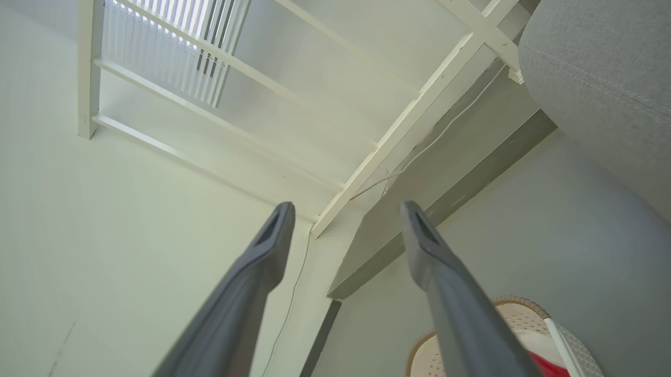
<question>Based on this photo, what's the distance between the spot at pixel (261,199) and the grey floor at (532,227)? Use cm. Use a full sentence.</question>
<answer>The distance of the spot at pixel (261,199) from the grey floor at (532,227) is about 79.2 cm.</answer>
<question>Report the depth value at the grey floor at (532,227). Use cm. Use a full sentence.</question>
<answer>The grey floor at (532,227) is at a depth of 51.0 cm.</answer>
<question>From this vantage point, how far off is the spot at pixel (546,295)? Use cm. Use a full sentence.</question>
<answer>Measured from the camera, the spot at pixel (546,295) is 43.4 cm away.</answer>
<question>Judge whether the spot at pixel (358,242) lies more than 210 cm away from the camera. Answer yes or no.</question>
<answer>no</answer>
<question>What's the camera's distance to the spot at pixel (579,346)? Use cm. Use a full sentence.</question>
<answer>The estimated depth of the spot at pixel (579,346) from the camera is 31.3 cm.</answer>
<question>Note to self: check how much farther the spot at pixel (543,296) is from the camera than the spot at pixel (599,298). Use cm. Use a full sentence.</question>
<answer>Behind the spot at pixel (599,298), at a greater camera distance, sits the spot at pixel (543,296), by 7.1 cm.</answer>
<question>Does the gap between the lens and the spot at pixel (261,199) exceed 60 cm? Answer yes or no.</question>
<answer>yes</answer>
<question>Please tell me the depth of the spot at pixel (368,236) as seen from the camera. Use cm. Use a full sentence.</question>
<answer>From the viewpoint of this photo, the spot at pixel (368,236) is 96.8 cm away.</answer>
